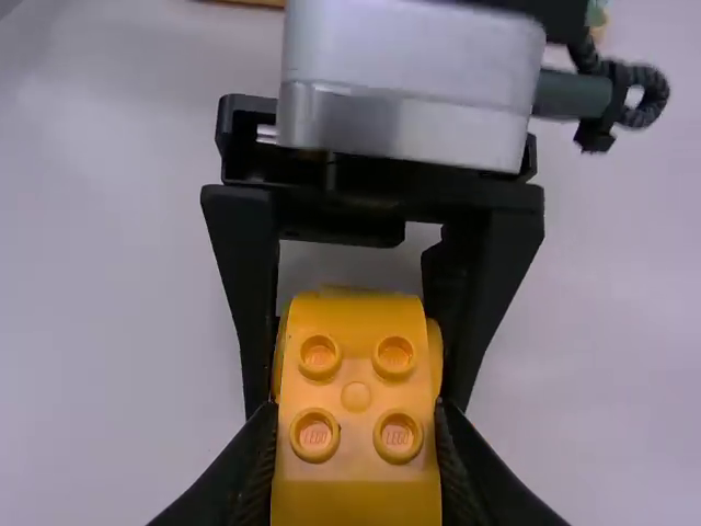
the spot at (x=408, y=352) observed depth (centimeters): 9.4
est. distance the spot at (x=172, y=149) to the spot at (x=257, y=421) (centimeters): 20.3
the spot at (x=360, y=308) distance to camera (centimeters): 10.2
camera range gap the spot at (x=172, y=149) over the spot at (x=400, y=479) (centimeters): 15.9
depth difference (the spot at (x=232, y=57) farther than the spot at (x=535, y=64)) (centimeters): 23.3
the spot at (x=257, y=421) depth (from camera) (centimeters): 8.1
dist the spot at (x=400, y=479) to the spot at (x=408, y=352) (centimeters): 2.5
